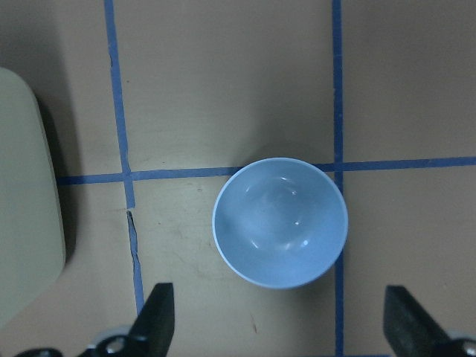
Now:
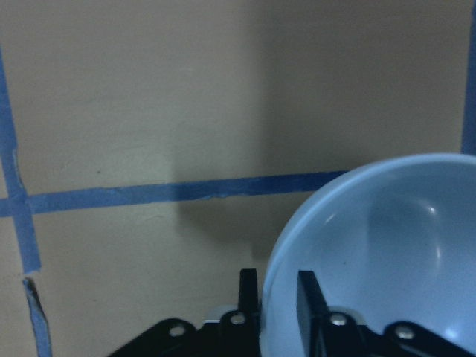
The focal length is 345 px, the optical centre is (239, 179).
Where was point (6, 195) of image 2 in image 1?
[121, 171]
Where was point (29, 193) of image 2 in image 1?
[131, 171]
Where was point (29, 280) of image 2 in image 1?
[129, 212]
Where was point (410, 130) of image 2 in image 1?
[308, 145]
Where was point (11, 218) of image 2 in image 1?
[123, 182]
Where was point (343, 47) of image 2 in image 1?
[275, 108]
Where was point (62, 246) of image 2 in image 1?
[145, 196]
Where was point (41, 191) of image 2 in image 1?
[137, 170]
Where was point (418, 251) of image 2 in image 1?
[307, 201]
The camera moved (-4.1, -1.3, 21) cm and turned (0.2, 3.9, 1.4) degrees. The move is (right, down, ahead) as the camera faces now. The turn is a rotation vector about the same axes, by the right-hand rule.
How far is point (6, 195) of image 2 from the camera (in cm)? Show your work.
Same point in image 1: (121, 171)
Lens distortion: small
Without the rotation = (121, 171) rotated by (-0.2, -3.9, -1.4) degrees = (94, 175)
Disparity in x = 94 - 6 = 88 px
Pixels from centre = 94 - 239 = -145 px
Depth = (focal length · move right - pixels from centre · move ahead) / disparity = (345 · (-4.1) - (-145) · 21) / 88 = (-1414.5 - (-3045)) / 88 = 1630.5 / 88 = 18.5 cm
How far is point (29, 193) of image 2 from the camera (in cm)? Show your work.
Same point in image 1: (131, 171)
Lens distortion: small
Without the rotation = (131, 171) rotated by (-0.2, -3.9, -1.4) degrees = (104, 175)
Disparity in x = 104 - 29 = 75 px
Pixels from centre = 104 - 239 = -135 px
Depth = (focal length · move right - pixels from centre · move ahead) / disparity = (345 · (-4.1) - (-135) · 21) / 75 = (-1414.5 - (-2835)) / 75 = 1420.5 / 75 = 18.9 cm
